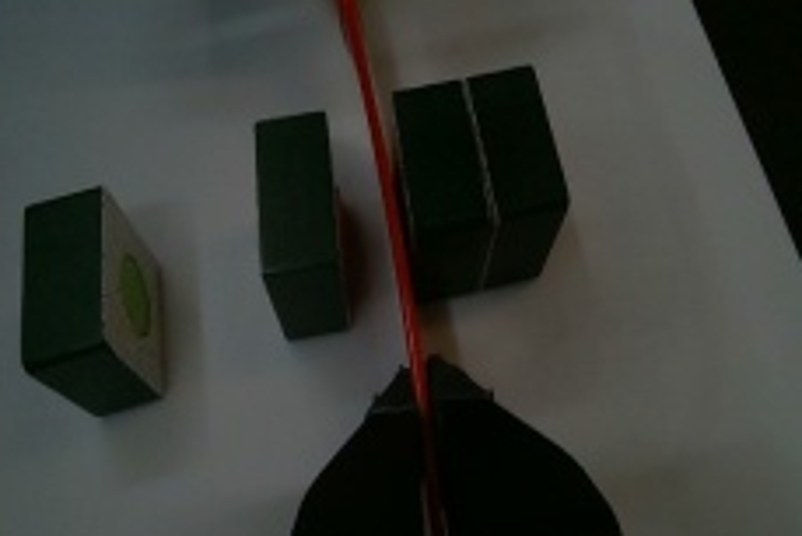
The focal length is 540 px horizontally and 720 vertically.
Before I do anything, I need to know how wide the block seen at (x=89, y=313) is.
A. 6 cm B. 4 cm C. 2 cm
B.
